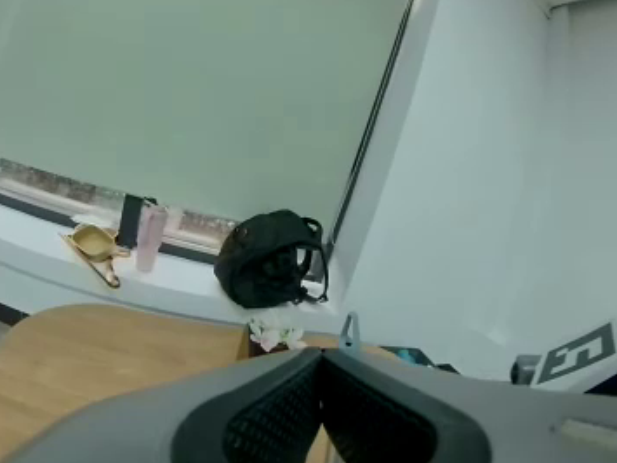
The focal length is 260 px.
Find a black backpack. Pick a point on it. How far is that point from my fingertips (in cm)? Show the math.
Where the fingertips would meet: at (332, 345), depth ≈ 11.0 cm
Black backpack: at (259, 270), depth ≈ 88.2 cm
Ahead = object depth - fingertip depth = 88.2 - 11.0 = 77.2 cm
Right of the fingertips ≈ -19.6 cm
Down from the fingertips ≈ 10.5 cm
Straight-line distance = √(ahead² + right² + down²) = √(77.2² + (-19.6)² + 10.5²) = 80.3 cm
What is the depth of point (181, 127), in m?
0.916
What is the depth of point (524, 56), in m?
1.154
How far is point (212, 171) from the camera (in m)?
0.996
